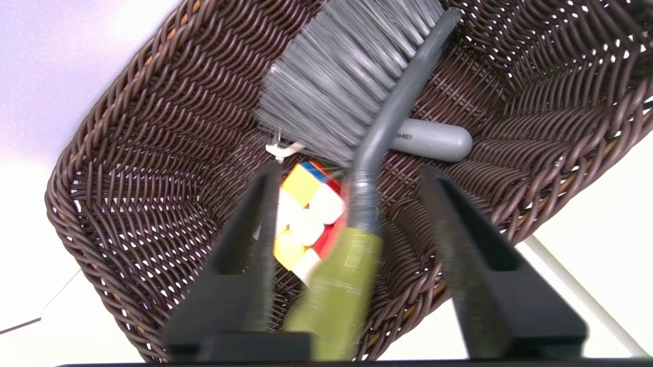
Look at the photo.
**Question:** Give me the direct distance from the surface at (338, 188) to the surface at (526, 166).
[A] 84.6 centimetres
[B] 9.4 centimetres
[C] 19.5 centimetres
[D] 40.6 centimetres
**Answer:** [B] 9.4 centimetres

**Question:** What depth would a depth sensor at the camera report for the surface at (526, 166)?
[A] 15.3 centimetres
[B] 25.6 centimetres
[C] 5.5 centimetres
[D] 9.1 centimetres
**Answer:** [A] 15.3 centimetres

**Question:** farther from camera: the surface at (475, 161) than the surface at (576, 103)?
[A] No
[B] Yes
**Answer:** [B] Yes

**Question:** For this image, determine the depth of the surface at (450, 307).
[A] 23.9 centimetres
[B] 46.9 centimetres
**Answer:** [A] 23.9 centimetres

